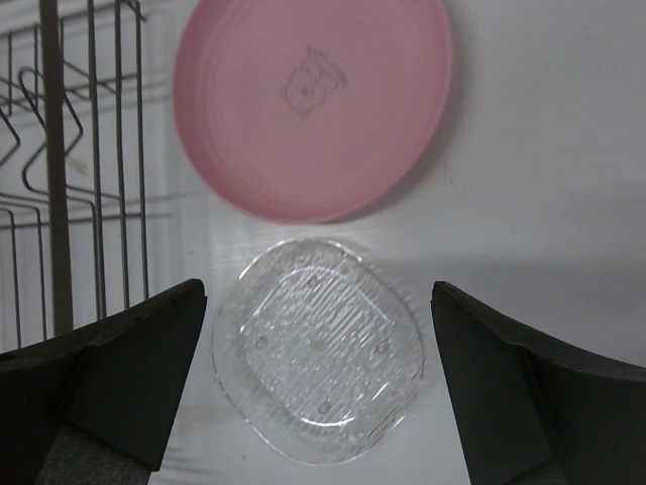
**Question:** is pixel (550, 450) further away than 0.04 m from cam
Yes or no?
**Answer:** Yes

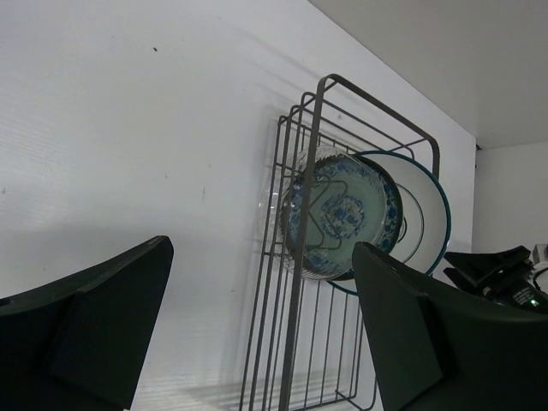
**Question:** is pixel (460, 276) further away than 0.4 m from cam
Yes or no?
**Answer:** Yes

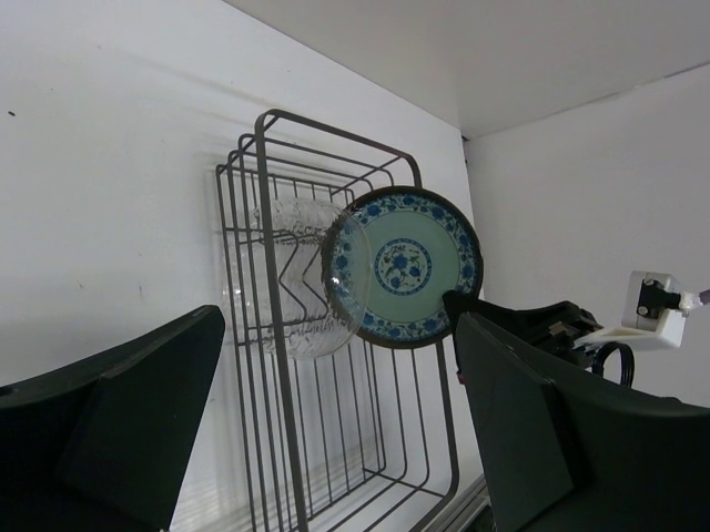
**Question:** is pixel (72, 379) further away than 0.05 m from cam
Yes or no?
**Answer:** Yes

